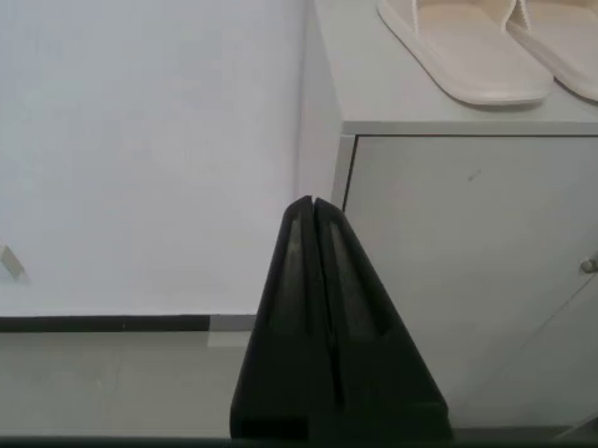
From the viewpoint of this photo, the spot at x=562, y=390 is 0.574 m away.
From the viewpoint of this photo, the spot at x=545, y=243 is 0.323 m away.
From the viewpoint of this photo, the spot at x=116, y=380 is 0.800 m away.
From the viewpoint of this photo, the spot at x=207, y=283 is 0.766 m away.
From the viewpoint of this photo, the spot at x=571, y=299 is 0.393 m away.
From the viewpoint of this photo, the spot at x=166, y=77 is 0.479 m away.
